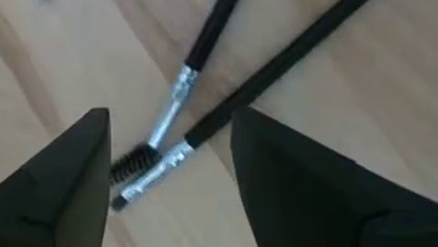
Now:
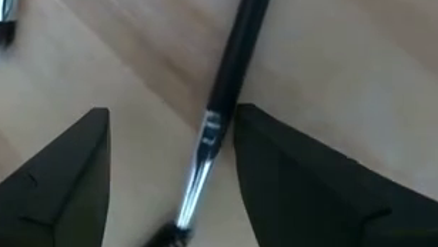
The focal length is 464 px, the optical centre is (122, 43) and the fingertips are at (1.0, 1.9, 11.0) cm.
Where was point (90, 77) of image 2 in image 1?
[100, 27]
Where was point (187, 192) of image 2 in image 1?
[158, 124]
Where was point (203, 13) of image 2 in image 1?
out of view
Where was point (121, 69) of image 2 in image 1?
[123, 23]
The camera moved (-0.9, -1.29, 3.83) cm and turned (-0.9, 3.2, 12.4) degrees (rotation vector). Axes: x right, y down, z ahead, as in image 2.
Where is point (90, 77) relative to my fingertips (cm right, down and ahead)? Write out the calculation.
Match in image 1: (100, 27)
Lens distortion: small
With the camera's turn undone = (100, 27) rotated by (0.9, -3.2, -12.4) degrees = (70, 28)
Shift in y = 28 - 77 = -49 px
Pixels from centre = 28 - 43 = -15 px
Depth = (focal length * move down - pixels from centre * move ahead) / shift = (464 * (-1.29) - (-15) * 3.83) / (-49) = (-598.56 - (-57.45)) / (-49) = -541.11 / (-49) = 11.0 cm
Right of the camera = (x - centre x) * depth / focal length = (90 - 122) * 11.0 / 464 = -0.8 cm
Down from the camera = (y - centre y) * depth / focal length = (77 - 43) * 11.0 / 464 = 0.8 cm
From the fingertips = (right, down, depth) - fingertips = (-0.8, 0.8, 11.0) - (1.0, 1.9, 11.0) = (-1.8, -1.1, 0.0) cm
Between the fingers? yes
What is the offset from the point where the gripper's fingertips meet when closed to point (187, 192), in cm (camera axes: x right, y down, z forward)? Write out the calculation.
Match in image 1: (158, 124)
Lens distortion: small
With the camera's turn undone = (158, 124) rotated by (0.9, -3.2, -12.4) degrees = (148, 110)
Shift in y = 110 - 192 = -82 px
Pixels from centre = 110 - 43 = 67 px
Depth = (focal length * move down - pixels from centre * move ahead) / shift = (464 * (-1.29) - 67 * 3.83) / (-82) = (-598.56 - 256.61) / (-82) = -855.17 / (-82) = 10.4 cm
Right of the camera = (x - centre x) * depth / focal length = (187 - 122) * 10.4 / 464 = 1.5 cm
Down from the camera = (y - centre y) * depth / focal length = (192 - 43) * 10.4 / 464 = 3.3 cm
From the fingertips = (right, down, depth) - fingertips = (1.5, 3.3, 10.4) - (1.0, 1.9, 11.0) = (0.5, 1.4, -0.6) cm
Between the fingers? maybe
